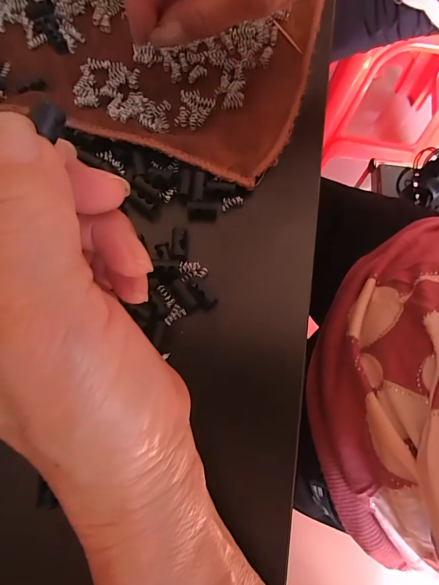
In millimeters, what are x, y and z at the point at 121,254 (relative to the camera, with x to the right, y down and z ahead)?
(-35, -14, 125)

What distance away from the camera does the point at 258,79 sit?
24.3cm

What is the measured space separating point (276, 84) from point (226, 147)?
2.72 inches

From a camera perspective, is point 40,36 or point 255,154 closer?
point 255,154

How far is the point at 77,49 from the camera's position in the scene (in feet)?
0.81

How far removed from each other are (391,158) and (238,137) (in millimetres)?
973

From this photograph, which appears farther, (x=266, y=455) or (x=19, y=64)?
(x=266, y=455)

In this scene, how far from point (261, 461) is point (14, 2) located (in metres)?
0.41

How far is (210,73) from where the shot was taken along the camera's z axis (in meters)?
0.24

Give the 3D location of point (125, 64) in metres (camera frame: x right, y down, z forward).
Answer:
(-0.066, -0.159, 0.240)

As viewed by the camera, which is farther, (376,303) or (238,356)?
(238,356)

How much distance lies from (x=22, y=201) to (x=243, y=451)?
0.30 metres

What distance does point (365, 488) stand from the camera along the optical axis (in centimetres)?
27.4

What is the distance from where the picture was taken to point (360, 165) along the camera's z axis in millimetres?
1035

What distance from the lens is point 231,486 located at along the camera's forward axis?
28.5cm

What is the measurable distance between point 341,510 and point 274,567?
9.5 cm

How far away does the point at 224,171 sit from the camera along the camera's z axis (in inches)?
8.31

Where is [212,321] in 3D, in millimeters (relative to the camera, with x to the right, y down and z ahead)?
(-8, 34, 399)

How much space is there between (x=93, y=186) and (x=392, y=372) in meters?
0.25

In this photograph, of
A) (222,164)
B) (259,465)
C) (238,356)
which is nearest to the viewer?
(222,164)

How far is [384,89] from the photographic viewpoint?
49.22 inches

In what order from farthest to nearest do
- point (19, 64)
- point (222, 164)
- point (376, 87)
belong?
1. point (376, 87)
2. point (19, 64)
3. point (222, 164)

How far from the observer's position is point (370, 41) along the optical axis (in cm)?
67.8
